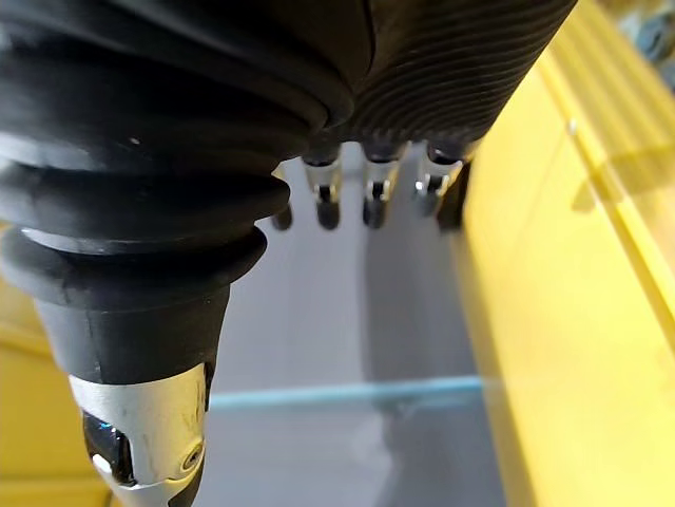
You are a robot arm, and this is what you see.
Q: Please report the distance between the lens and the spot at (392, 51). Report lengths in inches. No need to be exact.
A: about 3 inches
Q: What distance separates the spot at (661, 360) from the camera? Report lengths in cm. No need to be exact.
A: about 17 centimeters
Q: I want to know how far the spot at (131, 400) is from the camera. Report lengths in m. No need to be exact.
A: about 0.08 meters
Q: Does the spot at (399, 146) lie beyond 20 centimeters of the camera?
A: no
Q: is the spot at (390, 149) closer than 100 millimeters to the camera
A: no
